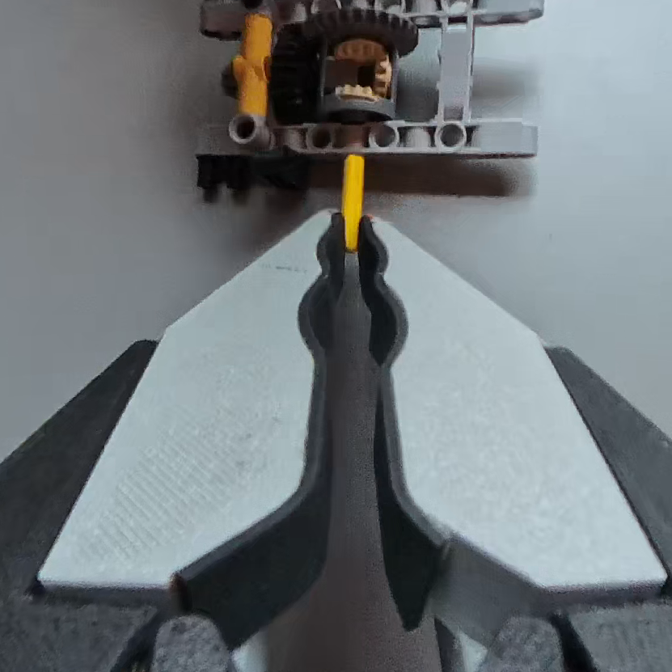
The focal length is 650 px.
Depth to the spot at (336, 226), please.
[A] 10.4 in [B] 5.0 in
[B] 5.0 in
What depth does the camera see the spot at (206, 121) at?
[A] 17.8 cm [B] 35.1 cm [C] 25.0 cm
[A] 17.8 cm
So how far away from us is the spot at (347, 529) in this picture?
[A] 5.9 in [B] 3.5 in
[A] 5.9 in
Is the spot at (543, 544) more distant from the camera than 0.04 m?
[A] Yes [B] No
[A] Yes
